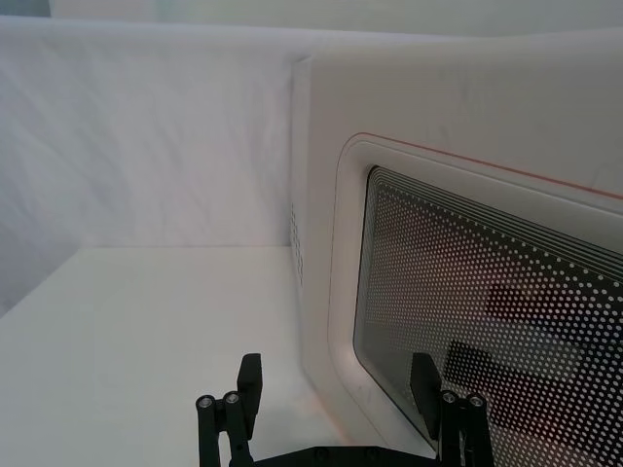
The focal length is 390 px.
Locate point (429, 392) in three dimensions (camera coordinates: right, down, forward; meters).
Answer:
(0.047, 0.065, 0.156)

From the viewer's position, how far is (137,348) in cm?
33.8

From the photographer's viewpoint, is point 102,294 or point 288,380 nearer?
point 288,380

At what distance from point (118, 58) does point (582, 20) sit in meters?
0.700

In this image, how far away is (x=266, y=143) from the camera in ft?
1.703

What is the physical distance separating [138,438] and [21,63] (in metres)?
0.446

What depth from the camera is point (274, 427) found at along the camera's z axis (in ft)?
0.858

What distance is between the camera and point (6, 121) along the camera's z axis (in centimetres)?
46.6

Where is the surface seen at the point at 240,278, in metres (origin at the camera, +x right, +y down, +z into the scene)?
(-0.091, 0.055, 0.472)

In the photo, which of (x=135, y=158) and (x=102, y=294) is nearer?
(x=102, y=294)

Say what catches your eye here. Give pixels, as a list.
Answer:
- door (467,292)

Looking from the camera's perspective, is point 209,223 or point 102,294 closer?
point 102,294

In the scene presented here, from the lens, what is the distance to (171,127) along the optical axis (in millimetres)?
495

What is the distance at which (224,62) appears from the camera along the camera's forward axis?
18.60 inches

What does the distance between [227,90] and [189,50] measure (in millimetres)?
63

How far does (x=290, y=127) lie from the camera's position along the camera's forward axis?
0.514 m

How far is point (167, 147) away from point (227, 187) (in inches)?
3.62

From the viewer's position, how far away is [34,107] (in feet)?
1.524
